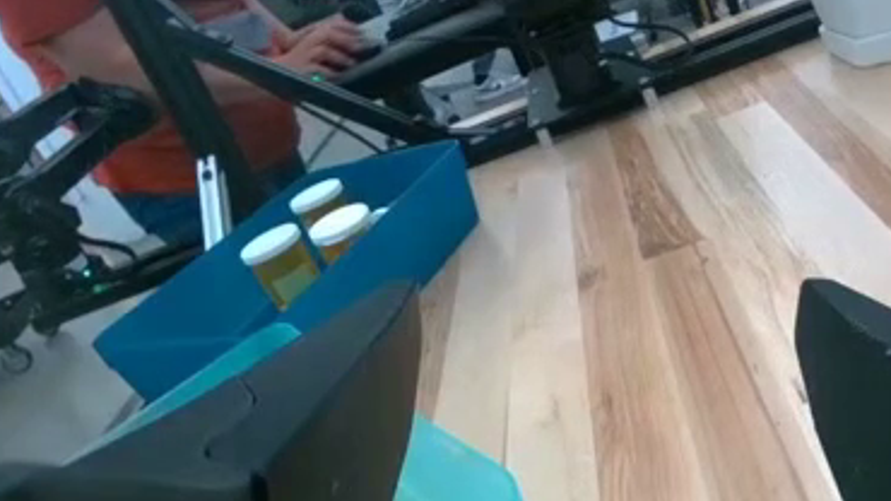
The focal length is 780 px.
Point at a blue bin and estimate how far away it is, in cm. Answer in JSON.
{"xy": [210, 309], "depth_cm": 61.8}
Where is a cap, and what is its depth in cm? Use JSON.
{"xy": [268, 244], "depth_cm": 57.8}
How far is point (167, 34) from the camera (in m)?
0.736
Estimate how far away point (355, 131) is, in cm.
82.1
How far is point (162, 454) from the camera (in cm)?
6.2
